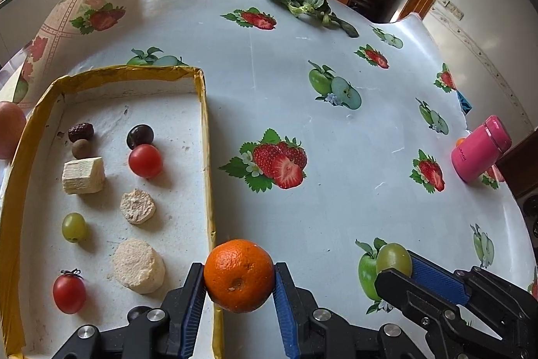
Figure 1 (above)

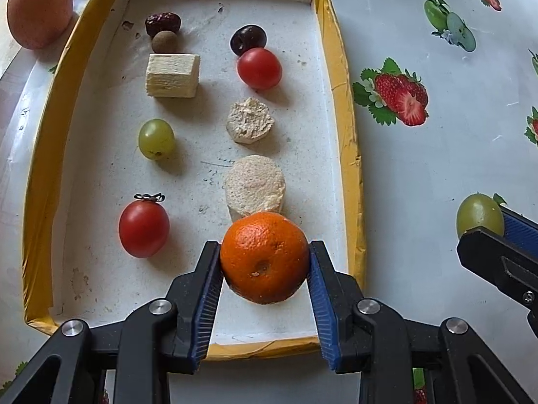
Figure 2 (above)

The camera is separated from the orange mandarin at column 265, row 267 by 4.0 inches.
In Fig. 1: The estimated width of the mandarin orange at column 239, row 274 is 1.3 inches.
